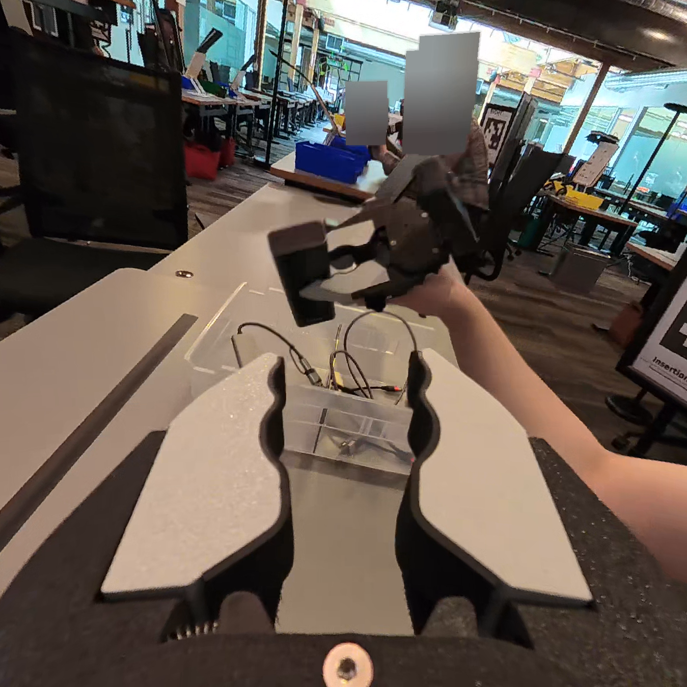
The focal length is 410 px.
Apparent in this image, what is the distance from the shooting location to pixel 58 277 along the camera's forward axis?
3.913ft

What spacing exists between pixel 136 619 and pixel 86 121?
5.431 feet

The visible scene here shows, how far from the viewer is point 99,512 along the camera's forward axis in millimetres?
72

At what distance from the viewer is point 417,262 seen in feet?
1.327

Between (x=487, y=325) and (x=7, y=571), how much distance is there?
471mm

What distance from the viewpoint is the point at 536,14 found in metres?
5.357

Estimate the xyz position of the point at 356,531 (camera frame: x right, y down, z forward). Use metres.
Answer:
(0.014, 0.184, 0.383)

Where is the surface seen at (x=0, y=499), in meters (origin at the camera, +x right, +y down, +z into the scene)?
(-0.284, 0.131, 0.337)

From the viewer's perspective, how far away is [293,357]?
2.005 feet

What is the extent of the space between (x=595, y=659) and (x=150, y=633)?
0.060 m

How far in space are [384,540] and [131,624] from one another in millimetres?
367

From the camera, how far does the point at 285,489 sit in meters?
0.076

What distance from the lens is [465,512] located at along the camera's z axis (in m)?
0.071

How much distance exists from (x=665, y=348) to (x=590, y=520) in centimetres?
91.4

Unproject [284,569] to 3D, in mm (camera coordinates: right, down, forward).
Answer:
(-11, 42, 73)

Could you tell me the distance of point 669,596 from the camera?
0.188ft

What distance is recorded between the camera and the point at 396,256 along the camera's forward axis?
16.14 inches
